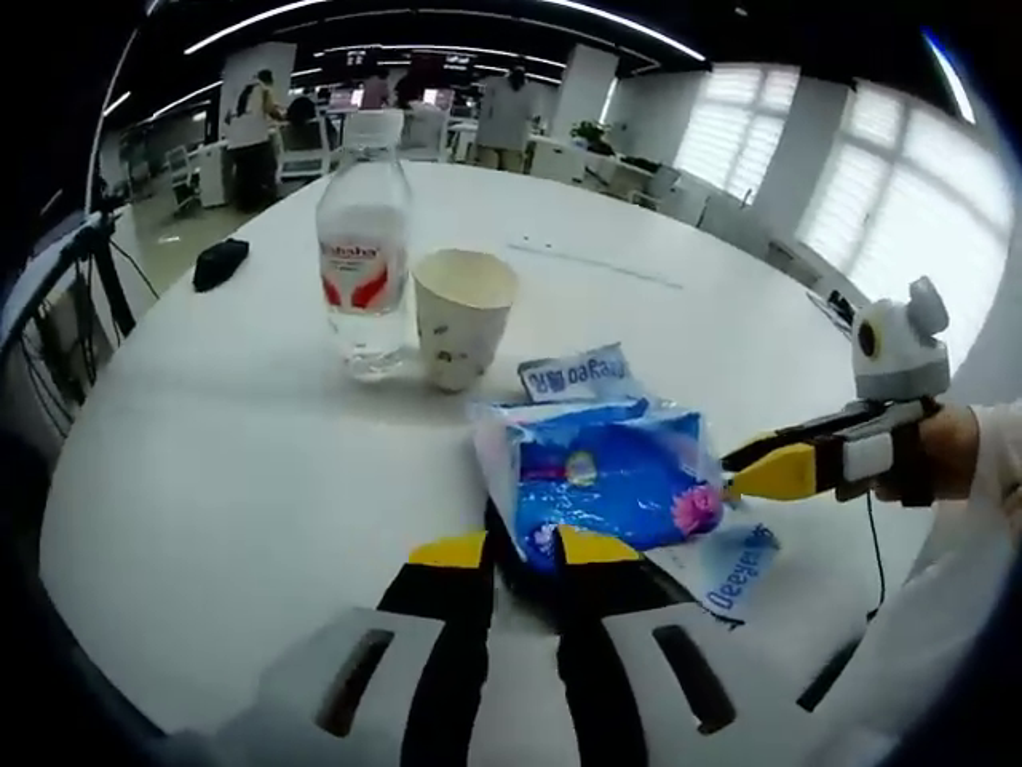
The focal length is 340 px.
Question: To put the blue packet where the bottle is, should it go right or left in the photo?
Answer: left

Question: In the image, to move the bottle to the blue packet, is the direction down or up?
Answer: down

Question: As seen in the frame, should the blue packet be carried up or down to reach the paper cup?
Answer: up

